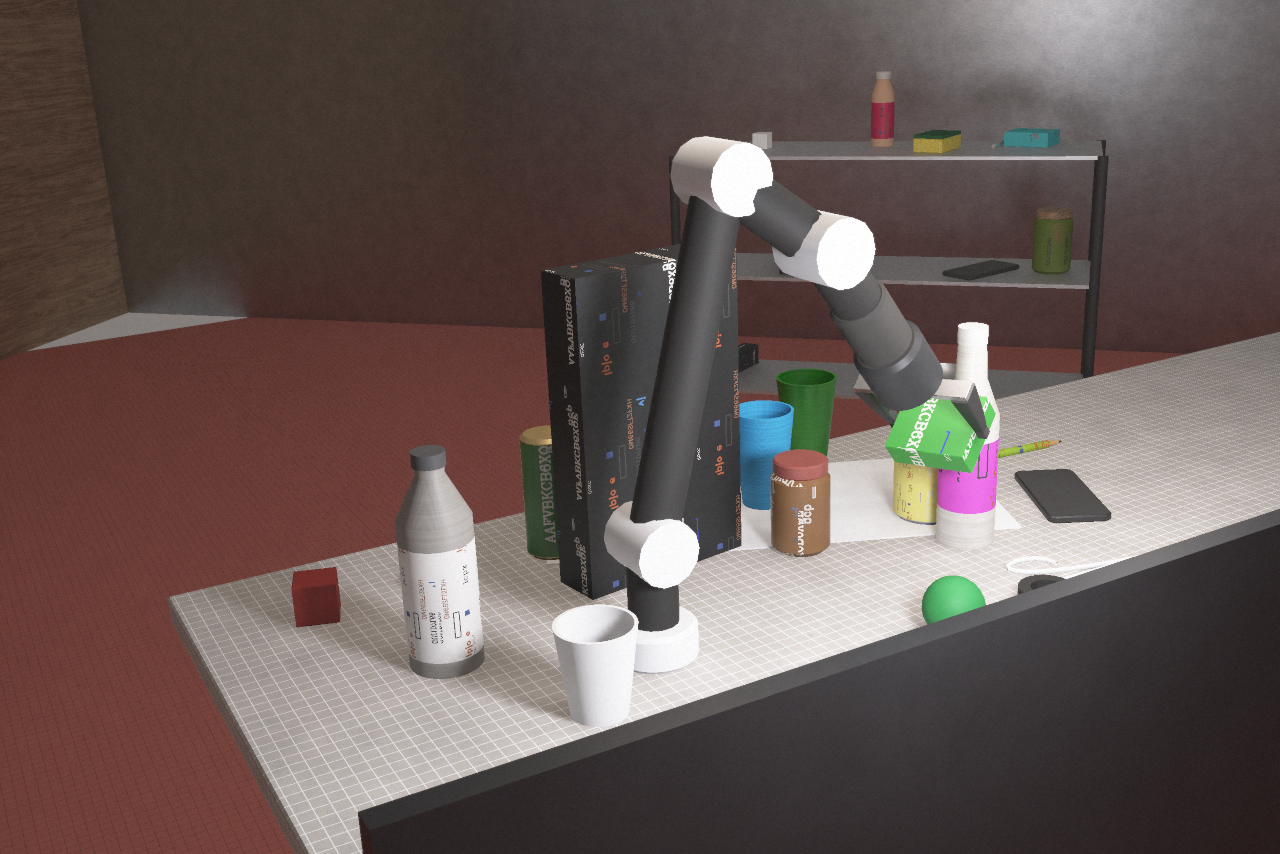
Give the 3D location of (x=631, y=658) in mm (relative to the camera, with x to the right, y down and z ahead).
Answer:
(-7, 188, 1095)

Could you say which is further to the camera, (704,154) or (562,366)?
(562,366)

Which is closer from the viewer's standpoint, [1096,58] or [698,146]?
[698,146]

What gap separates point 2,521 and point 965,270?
2.57m

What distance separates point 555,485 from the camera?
4.364 ft

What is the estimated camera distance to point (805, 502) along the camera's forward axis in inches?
54.12

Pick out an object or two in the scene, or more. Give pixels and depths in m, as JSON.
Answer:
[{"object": "box", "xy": [613, 403], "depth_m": 1.281}, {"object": "pen", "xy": [1026, 448], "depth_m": 1.667}]

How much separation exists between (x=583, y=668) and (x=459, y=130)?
4338mm

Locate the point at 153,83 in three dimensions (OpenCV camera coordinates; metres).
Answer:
(-1.972, -1.393, 5.482)

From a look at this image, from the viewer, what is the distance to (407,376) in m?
4.75

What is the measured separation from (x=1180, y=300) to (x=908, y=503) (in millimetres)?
3524

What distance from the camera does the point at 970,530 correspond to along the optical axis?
1.39 m

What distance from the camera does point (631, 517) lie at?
3.834ft

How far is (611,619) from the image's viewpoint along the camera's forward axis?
113.1cm

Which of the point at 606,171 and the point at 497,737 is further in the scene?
the point at 606,171

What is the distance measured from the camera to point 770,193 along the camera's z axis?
1104 mm

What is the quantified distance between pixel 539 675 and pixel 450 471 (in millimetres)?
2670

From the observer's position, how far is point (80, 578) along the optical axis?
126.77 inches
